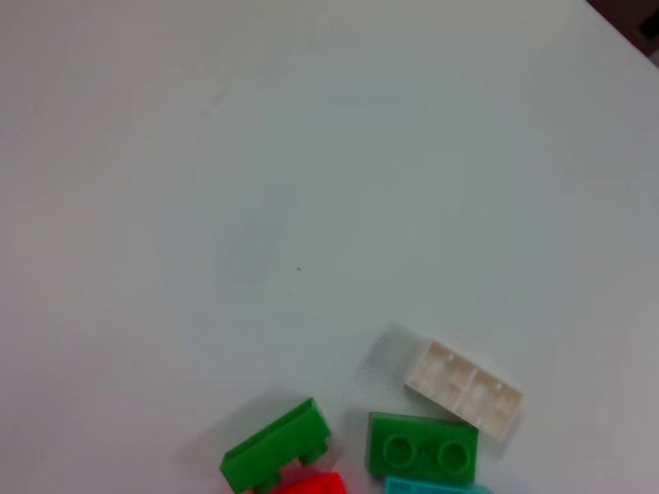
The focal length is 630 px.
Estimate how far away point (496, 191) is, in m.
0.20
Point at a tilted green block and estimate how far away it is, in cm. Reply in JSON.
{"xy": [277, 459], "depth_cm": 17.5}
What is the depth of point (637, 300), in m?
0.20
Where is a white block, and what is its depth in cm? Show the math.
Pixel: (464, 384)
Edges: (417, 360), (513, 418)
Apparent size = sqrt((513 - 417)^2 + (418 - 360)^2) = 112 px
Actual size: about 3.2 cm
Distance from the camera = focal length * actual size / apparent size = 630 * 3.2 / 112 = 18.0 cm
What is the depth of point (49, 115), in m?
0.20
